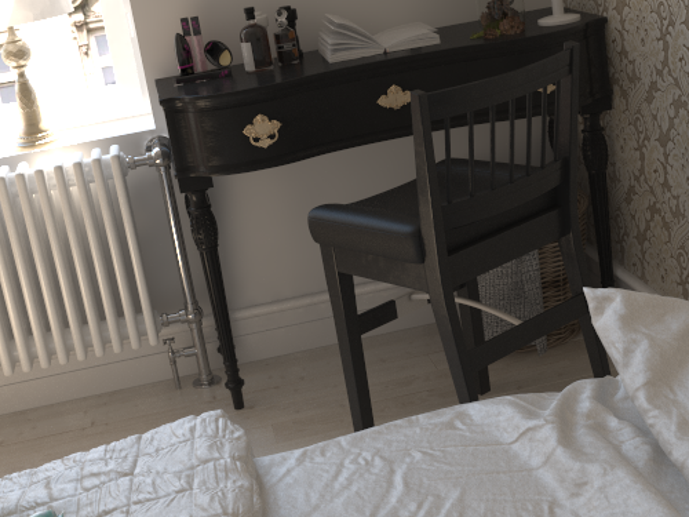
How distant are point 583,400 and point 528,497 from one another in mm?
233

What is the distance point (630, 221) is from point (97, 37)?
1522 millimetres

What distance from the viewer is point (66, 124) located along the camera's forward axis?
3.41m

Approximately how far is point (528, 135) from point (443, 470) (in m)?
0.96

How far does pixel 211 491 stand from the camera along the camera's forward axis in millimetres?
1525

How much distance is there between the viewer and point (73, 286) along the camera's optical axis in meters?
3.19

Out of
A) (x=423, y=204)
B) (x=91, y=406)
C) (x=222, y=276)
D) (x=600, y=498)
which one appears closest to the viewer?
(x=600, y=498)

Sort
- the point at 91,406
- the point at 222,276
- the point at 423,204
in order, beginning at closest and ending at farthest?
1. the point at 423,204
2. the point at 222,276
3. the point at 91,406

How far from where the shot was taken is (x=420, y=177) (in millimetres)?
2283

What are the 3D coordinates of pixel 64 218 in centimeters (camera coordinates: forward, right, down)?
(321, -74, -11)

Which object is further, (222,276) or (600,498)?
(222,276)

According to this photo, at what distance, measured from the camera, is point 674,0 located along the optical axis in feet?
8.43

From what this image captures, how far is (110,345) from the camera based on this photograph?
3316mm

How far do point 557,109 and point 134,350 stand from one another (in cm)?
144

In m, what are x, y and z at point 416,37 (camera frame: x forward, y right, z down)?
(2.96, 0.18, -0.54)

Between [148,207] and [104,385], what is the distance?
0.51 metres

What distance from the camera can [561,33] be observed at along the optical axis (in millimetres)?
2873

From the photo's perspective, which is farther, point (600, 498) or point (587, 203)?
point (587, 203)

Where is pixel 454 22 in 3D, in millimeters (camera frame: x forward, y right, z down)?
(3254, 294, -633)

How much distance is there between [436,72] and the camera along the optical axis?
9.49ft

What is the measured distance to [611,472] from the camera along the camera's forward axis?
58.1 inches

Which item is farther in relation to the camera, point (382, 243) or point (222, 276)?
point (222, 276)

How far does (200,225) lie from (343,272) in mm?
505
